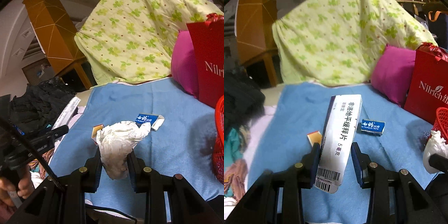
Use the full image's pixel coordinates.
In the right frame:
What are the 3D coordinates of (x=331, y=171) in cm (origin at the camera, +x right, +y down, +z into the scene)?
(-0.4, 5.9, 9.4)

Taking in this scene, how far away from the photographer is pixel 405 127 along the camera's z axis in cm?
39.0

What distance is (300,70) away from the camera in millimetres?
976

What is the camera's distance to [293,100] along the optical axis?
0.653 meters

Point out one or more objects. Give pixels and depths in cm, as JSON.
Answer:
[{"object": "white box", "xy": [341, 136], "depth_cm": 10.8}]

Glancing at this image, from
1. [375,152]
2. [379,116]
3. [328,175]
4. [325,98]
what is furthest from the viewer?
[325,98]

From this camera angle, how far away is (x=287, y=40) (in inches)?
30.68

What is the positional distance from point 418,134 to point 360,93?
17.31 inches

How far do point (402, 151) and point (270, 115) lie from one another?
734 millimetres

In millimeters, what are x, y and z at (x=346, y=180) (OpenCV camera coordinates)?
(31, 194, 254)

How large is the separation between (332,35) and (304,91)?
25.34 inches

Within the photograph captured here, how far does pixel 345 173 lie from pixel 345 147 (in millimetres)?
227

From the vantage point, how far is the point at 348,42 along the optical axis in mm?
875

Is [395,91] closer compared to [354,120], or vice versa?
[354,120]

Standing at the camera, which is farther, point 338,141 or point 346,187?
point 346,187

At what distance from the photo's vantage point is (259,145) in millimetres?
375

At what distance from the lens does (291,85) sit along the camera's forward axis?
72.4cm

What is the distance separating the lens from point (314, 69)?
0.872 m
